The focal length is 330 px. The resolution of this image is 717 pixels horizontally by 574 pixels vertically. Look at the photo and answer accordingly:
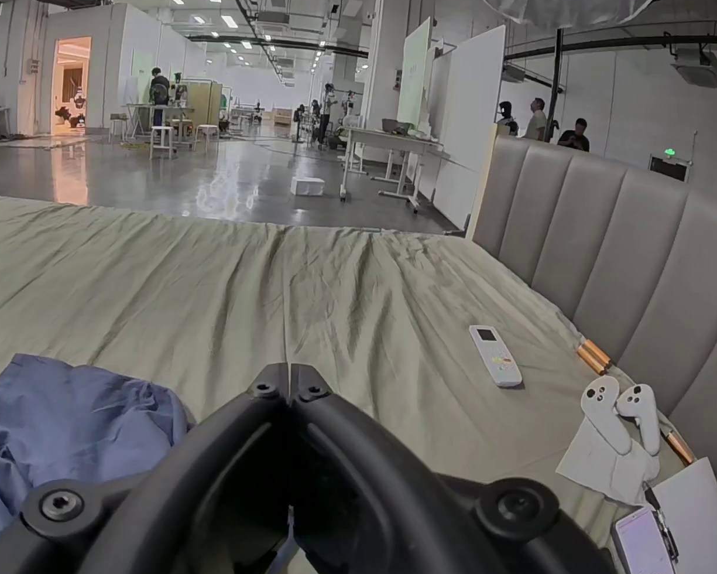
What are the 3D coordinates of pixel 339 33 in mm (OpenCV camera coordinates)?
(-183, -5354, 5685)

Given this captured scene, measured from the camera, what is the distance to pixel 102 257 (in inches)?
20.80

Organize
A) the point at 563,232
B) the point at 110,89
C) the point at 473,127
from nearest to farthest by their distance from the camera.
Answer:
the point at 563,232
the point at 473,127
the point at 110,89

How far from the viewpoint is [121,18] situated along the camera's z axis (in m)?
3.806

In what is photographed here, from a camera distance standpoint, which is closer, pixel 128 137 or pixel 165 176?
pixel 165 176

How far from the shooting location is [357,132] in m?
3.004

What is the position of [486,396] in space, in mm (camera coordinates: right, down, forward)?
(182, 157, 444)

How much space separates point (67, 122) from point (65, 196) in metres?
5.064

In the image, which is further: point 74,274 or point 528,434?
point 74,274

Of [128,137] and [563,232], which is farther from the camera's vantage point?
[128,137]

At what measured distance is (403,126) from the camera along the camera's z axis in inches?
130.88

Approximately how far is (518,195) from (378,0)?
597.6 cm

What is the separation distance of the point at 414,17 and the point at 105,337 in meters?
6.467

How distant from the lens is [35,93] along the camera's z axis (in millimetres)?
3742

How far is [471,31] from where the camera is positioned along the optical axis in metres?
5.202

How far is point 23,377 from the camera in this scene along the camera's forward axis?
0.249 m

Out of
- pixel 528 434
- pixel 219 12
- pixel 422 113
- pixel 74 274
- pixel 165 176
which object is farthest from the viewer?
pixel 219 12

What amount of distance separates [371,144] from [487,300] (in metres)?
2.837

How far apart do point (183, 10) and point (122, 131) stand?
3.329m

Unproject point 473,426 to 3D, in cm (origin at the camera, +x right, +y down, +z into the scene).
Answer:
(14.9, 17.8, 39.2)

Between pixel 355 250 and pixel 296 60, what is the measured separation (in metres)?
6.743

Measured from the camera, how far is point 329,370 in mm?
436

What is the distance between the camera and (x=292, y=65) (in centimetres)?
574.0
